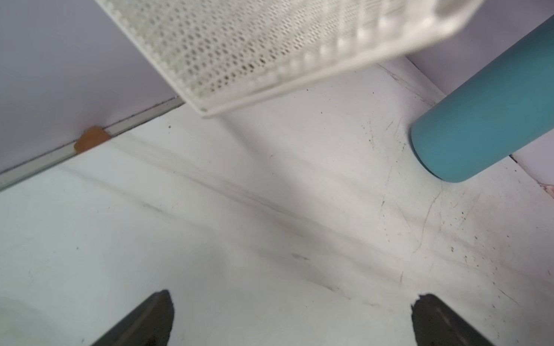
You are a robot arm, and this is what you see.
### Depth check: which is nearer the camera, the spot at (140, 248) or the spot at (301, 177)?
The closer one is the spot at (140, 248).

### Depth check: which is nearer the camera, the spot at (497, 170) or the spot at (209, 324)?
The closer one is the spot at (209, 324).

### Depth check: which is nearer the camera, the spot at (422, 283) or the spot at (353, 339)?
The closer one is the spot at (353, 339).

